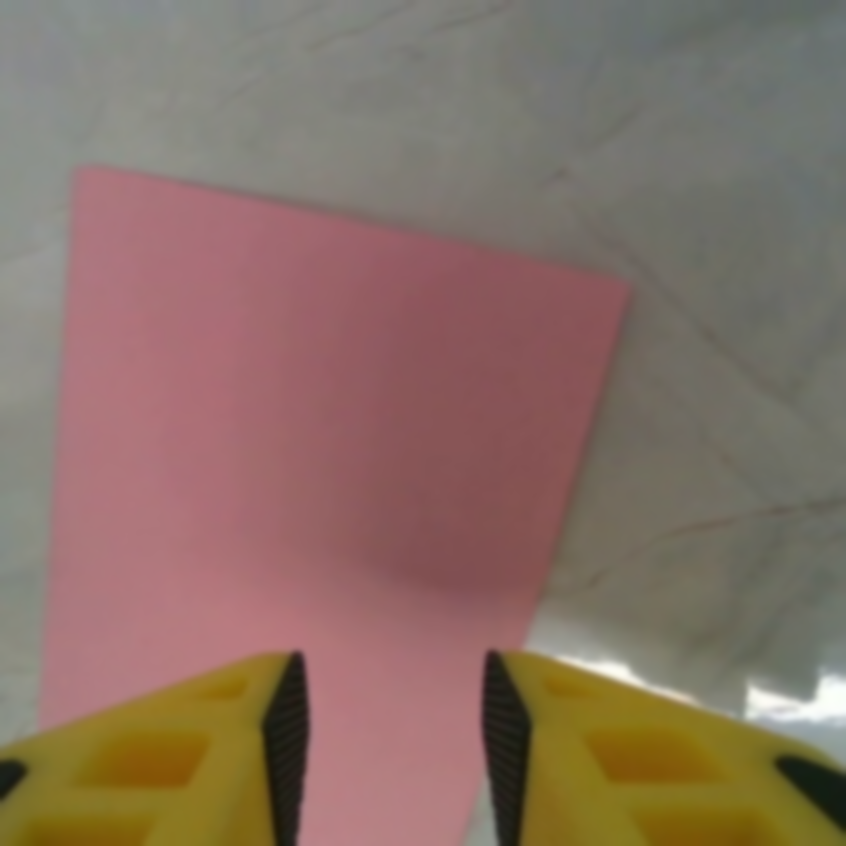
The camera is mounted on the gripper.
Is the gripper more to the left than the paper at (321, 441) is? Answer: nope
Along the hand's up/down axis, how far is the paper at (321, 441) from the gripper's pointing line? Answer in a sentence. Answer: From the hand camera's perspective, the paper at (321, 441) is offset from the gripper centerline by 1.9 cm up.
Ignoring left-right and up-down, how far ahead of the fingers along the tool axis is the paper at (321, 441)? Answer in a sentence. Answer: Along the gripper's pointing direction, the paper at (321, 441) lies ahead of the fingertips by 3.4 cm.
